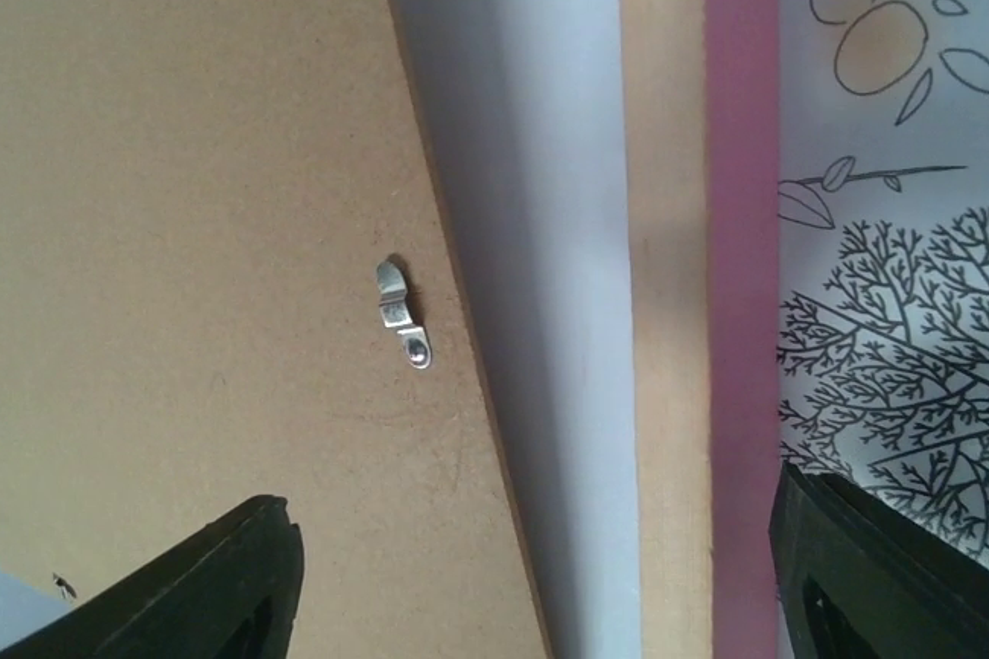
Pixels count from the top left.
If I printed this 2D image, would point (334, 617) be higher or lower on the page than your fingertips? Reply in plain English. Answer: Point (334, 617) is lower in the 2D image.
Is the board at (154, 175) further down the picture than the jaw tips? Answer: No.
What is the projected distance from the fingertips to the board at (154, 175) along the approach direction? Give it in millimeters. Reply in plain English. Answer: The along-axis distance from the fingertips to the board at (154, 175) works out to 109 mm.
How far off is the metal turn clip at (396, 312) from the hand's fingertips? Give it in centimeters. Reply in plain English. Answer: The straight-line distance between the gripper tips and the metal turn clip at (396, 312) is 6.3 cm.
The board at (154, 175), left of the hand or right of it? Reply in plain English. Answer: In the photo, the board at (154, 175) is found to the left of the gripper.
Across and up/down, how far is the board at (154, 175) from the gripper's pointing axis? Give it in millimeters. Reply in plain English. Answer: The in-plane displacement from the gripper axis to the board at (154, 175) amounts to 111 mm to the left and 24 mm up.
